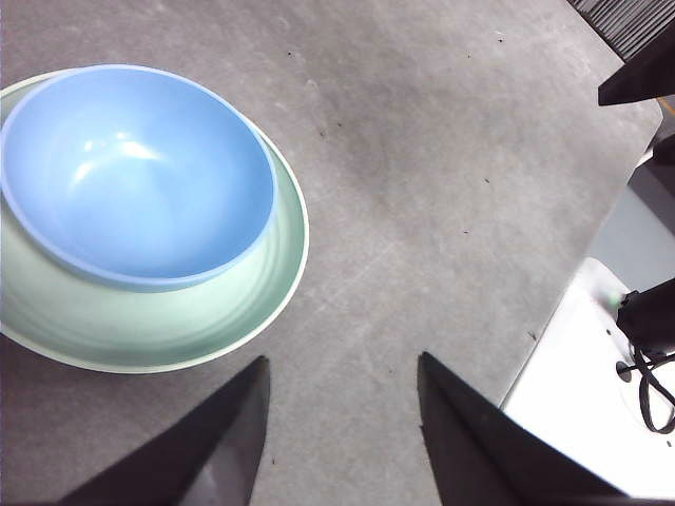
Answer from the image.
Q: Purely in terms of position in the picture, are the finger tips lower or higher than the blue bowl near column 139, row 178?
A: Lower.
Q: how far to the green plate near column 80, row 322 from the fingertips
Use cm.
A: roughly 17.0 cm
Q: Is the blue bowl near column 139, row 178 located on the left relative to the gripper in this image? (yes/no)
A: Yes.
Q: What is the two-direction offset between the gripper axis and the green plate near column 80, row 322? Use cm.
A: Left 13.0 cm / down 4.2 cm.
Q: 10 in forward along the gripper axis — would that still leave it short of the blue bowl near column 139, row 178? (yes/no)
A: No.
